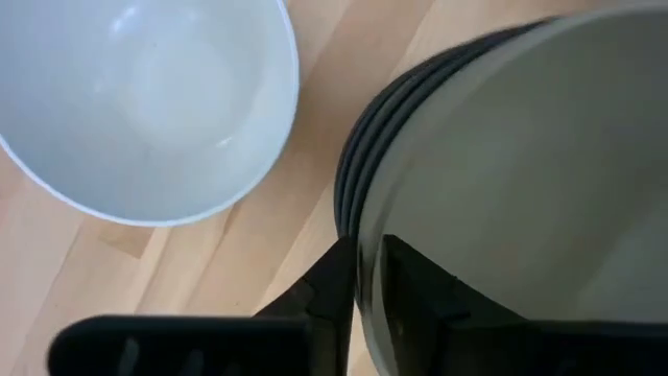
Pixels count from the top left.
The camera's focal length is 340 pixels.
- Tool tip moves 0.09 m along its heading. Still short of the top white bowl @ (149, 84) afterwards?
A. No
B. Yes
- B
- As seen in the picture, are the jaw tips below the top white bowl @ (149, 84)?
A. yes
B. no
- A
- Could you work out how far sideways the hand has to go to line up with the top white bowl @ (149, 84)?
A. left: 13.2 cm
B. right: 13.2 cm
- A
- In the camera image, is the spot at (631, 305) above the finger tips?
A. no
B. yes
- A
